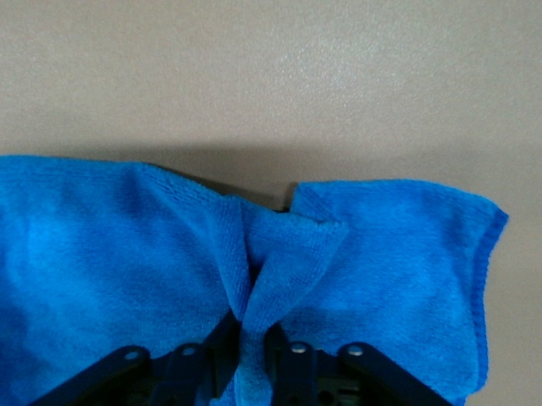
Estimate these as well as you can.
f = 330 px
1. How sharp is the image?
Slightly soft and grainy
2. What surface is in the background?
It is a plain, smooth beige surface.
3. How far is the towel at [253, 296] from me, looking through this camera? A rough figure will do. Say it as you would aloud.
Twelve centimetres.
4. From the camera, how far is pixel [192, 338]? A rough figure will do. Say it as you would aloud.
Fourteen centimetres.
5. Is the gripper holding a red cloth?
No, the cloth in the gripper is blue.
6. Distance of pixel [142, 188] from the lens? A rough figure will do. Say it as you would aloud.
Thirteen centimetres.
